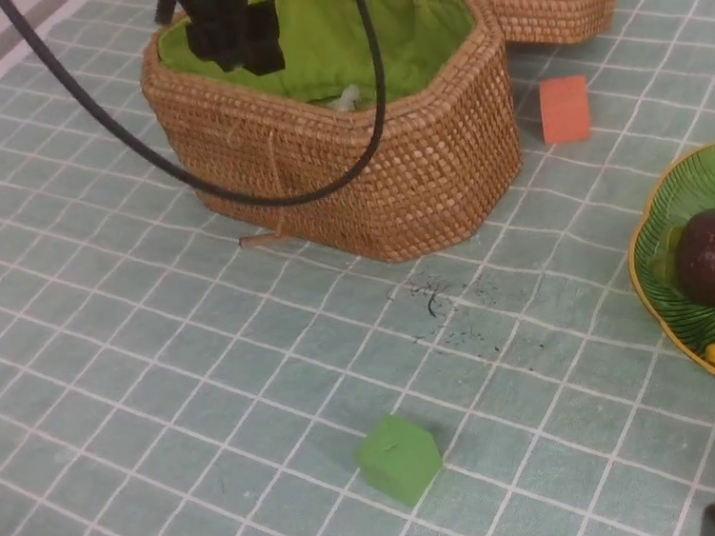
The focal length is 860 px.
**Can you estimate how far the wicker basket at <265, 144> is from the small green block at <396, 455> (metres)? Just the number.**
0.239

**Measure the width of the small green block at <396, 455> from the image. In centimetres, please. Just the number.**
4.8

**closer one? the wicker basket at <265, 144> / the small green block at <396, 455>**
small green block

